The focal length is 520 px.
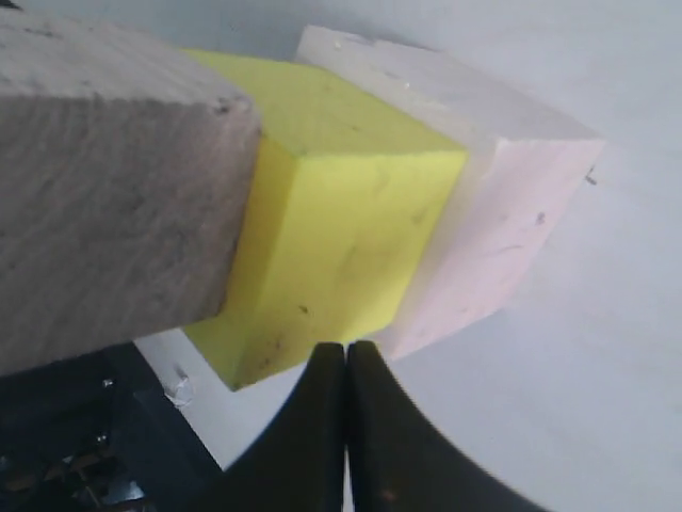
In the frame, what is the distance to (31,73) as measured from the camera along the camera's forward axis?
0.253 feet

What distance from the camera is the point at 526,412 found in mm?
221

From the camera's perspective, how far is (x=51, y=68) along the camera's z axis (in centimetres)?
8.1

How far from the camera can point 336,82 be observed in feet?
0.496

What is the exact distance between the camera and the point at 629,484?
7.69 inches

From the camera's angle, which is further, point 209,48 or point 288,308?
point 209,48

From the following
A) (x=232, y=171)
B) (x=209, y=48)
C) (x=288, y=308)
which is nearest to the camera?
(x=232, y=171)

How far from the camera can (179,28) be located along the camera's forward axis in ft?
1.205

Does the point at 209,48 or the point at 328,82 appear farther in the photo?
the point at 209,48

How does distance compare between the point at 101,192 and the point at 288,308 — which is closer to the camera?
the point at 101,192

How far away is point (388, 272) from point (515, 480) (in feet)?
0.470

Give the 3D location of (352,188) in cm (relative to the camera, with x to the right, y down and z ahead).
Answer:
(0.3, -1.0, 11.1)

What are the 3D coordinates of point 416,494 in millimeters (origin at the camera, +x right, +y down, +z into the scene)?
(9, 31, 63)

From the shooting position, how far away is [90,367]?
47.0 centimetres

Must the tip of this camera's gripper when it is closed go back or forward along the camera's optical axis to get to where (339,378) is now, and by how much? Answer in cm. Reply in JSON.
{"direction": "back", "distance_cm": 2.2}

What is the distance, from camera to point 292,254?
11.0cm

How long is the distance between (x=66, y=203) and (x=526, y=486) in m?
0.219

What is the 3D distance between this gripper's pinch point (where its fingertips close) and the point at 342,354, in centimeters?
1.4

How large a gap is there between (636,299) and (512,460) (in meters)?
0.091

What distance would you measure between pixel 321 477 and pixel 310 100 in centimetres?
8.8

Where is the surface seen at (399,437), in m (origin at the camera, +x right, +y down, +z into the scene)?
(0.009, 0.030, 0.078)

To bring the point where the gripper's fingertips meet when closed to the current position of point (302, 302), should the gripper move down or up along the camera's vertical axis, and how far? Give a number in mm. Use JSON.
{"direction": "up", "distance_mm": 18}

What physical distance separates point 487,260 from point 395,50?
0.078 m

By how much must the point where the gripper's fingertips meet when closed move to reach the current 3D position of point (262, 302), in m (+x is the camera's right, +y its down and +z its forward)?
(-0.018, -0.019, -0.008)

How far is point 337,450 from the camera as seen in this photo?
3.12 inches

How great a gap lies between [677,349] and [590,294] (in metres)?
0.032

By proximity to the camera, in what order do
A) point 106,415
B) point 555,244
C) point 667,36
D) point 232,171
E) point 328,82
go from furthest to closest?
1. point 106,415
2. point 555,244
3. point 667,36
4. point 328,82
5. point 232,171
